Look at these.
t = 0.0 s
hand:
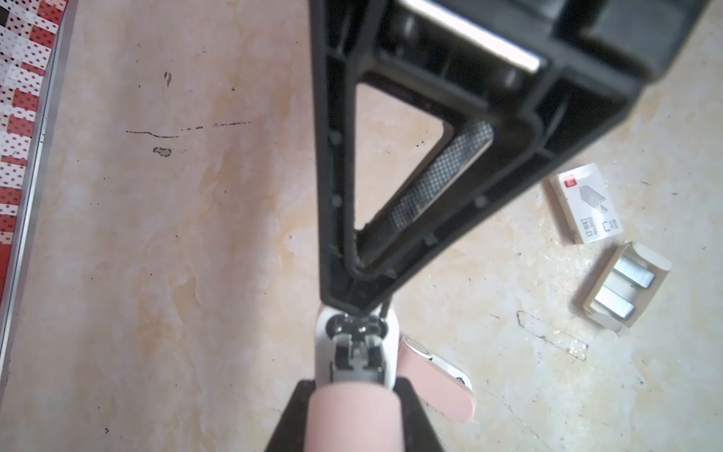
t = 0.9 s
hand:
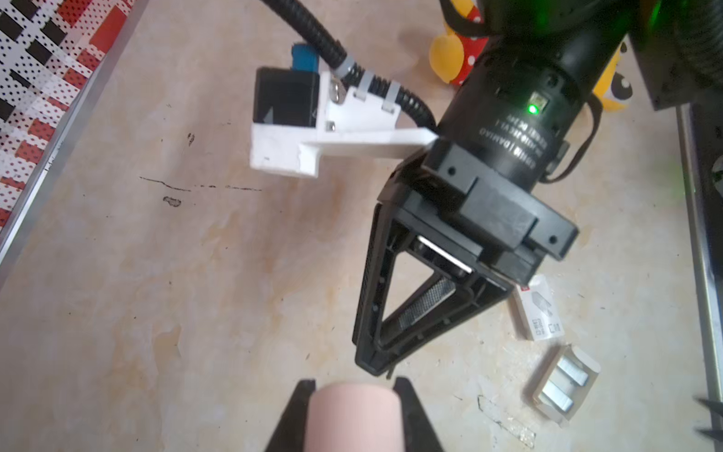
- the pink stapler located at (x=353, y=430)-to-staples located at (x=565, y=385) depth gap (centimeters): 23.2
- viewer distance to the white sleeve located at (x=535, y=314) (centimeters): 29.8
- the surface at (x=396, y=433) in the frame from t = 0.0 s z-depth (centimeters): 6.6
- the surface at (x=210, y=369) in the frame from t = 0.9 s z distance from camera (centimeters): 29.9
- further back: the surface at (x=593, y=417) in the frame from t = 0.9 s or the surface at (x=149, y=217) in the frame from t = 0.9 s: surface at (x=149, y=217) in the frame from t = 0.9 s
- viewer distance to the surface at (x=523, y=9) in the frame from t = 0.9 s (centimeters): 11.9
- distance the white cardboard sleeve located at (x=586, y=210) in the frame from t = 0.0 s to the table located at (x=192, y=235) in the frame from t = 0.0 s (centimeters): 35.0
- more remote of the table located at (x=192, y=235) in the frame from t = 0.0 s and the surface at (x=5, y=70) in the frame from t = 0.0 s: surface at (x=5, y=70) in the frame from t = 0.0 s
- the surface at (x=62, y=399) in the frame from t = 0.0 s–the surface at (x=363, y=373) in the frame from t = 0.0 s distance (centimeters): 40.0
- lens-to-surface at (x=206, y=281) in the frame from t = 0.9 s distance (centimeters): 32.2
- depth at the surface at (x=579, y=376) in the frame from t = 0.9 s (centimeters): 29.4
